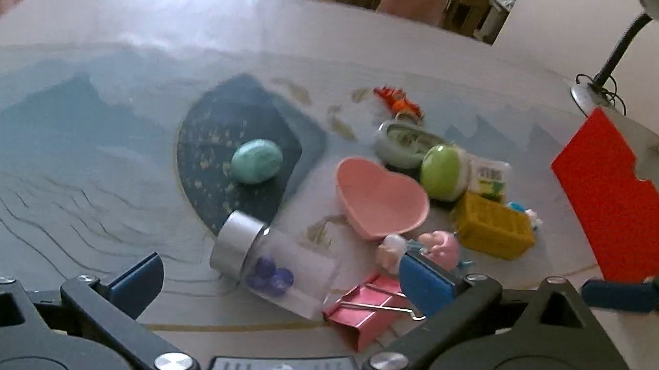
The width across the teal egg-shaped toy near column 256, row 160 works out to 0.036 m.
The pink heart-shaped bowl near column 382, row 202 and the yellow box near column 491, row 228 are 0.089 m apart.
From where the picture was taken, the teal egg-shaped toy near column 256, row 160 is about 0.254 m away.
